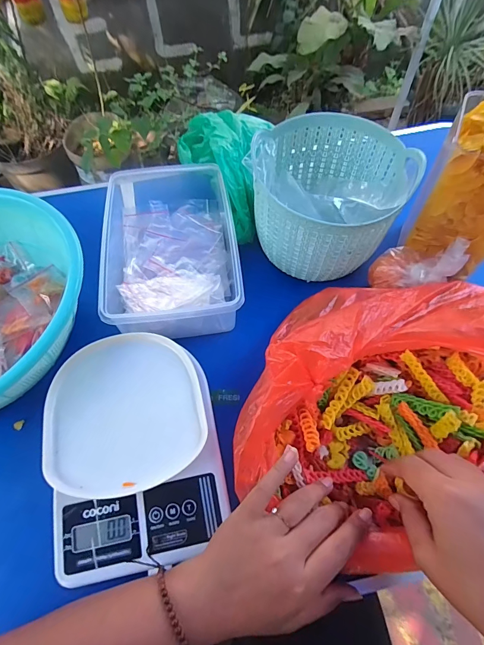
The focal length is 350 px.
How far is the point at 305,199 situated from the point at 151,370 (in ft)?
0.900

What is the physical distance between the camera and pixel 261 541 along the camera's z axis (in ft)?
0.842

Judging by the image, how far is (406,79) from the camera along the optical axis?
144.4 cm

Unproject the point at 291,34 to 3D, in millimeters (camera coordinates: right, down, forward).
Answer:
(208, -1225, 1519)

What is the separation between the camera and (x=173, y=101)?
1.215 m

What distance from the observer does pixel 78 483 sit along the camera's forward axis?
0.309 metres

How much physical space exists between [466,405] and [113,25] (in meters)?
2.014

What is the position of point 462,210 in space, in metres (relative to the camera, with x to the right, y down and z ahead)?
(0.233, -0.118, 0.377)

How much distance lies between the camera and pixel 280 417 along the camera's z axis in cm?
32.4

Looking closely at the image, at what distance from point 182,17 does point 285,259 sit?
5.824 feet

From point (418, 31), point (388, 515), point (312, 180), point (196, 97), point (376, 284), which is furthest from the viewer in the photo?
point (196, 97)

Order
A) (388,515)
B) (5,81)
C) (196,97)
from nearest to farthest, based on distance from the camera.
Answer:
(388,515)
(5,81)
(196,97)

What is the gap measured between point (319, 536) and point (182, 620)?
11.5 centimetres

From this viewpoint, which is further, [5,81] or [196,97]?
[196,97]

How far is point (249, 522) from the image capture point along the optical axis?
26.6cm

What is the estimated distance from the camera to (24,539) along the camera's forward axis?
1.040 feet

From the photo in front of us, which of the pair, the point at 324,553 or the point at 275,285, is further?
the point at 275,285

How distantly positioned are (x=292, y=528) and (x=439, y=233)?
0.354 m

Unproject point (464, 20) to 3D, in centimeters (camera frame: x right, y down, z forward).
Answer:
(75.6, -102.6, 123.0)

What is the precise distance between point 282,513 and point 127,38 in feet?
6.736

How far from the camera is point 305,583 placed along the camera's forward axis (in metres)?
0.241

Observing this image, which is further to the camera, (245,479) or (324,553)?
(245,479)

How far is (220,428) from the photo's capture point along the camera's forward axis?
366 millimetres
